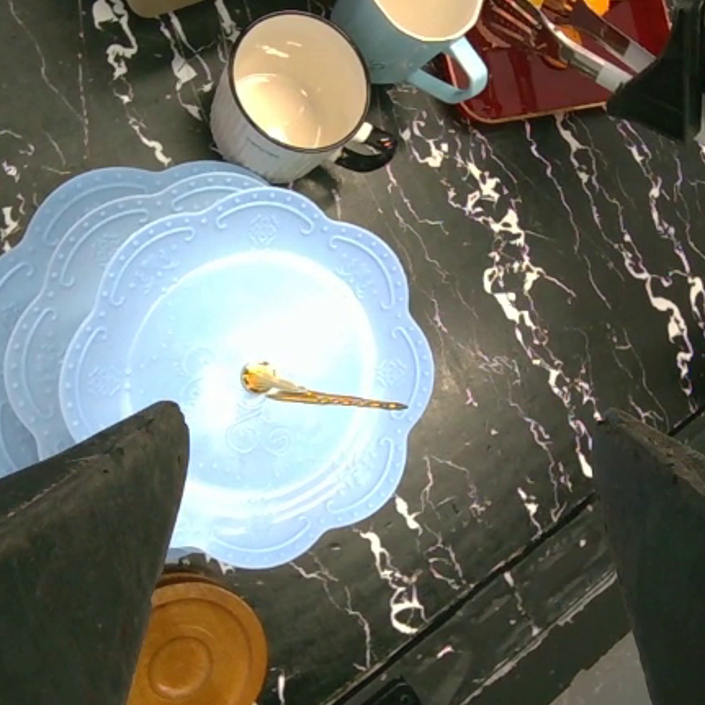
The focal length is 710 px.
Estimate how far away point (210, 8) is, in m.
0.504
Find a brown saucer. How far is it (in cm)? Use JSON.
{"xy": [200, 668], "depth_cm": 45.3}
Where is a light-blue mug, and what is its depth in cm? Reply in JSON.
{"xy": [408, 5], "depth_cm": 44.5}
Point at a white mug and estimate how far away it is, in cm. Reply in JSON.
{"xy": [287, 118], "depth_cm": 42.6}
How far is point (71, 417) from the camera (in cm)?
26.0
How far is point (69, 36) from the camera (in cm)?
46.8
